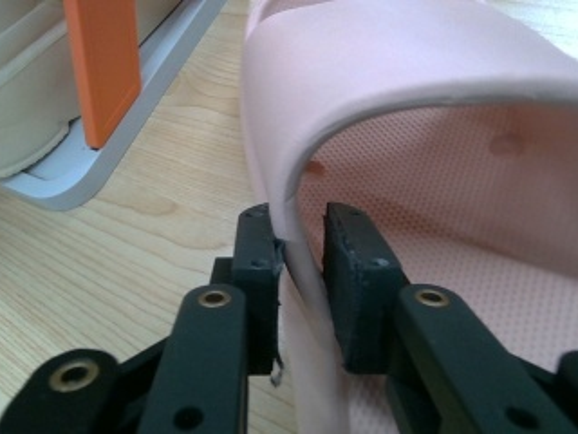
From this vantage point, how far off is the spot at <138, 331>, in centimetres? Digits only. 14.5
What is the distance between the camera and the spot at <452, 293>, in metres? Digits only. 0.074
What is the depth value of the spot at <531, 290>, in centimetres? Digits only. 11.1
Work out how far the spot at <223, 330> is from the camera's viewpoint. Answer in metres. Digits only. 0.063
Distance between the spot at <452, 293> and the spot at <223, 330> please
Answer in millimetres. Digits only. 43
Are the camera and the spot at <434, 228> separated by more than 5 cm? yes
